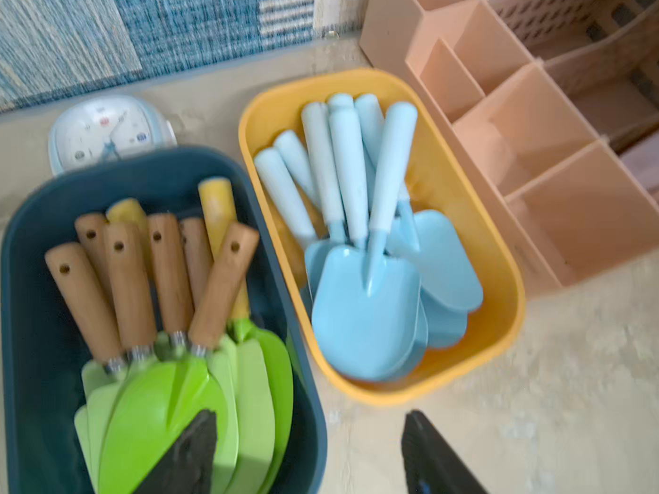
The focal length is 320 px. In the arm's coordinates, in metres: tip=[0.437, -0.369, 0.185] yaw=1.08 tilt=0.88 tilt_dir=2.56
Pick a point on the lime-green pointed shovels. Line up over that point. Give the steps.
Lime-green pointed shovels: at (165, 403)
Spot straight below the gripper: (294, 407)
Offset right in the image ≈ -0.083 m
Offset up in the image ≈ 0.003 m
Image right, in the arm's axes = (cos(yaw), sin(yaw)) = (cos(1.08), sin(1.08)) = (0.471, 0.882)
Image up, in the arm's axes = (-sin(yaw), cos(yaw)) = (-0.882, 0.471)
Move = offset right * image right + offset up * image up = -0.083 * (0.471, 0.882) + 0.003 * (-0.882, 0.471) = (-0.042, -0.072) m
Goal = tip + move = (0.437, -0.369) + (-0.042, -0.072) = (0.395, -0.441) m
Length of the move = sqrt((-0.042)^2 + (-0.072)^2) = 0.083 m
Already lined up (within 0.02 m)? 0.083 >= 0.02, so no
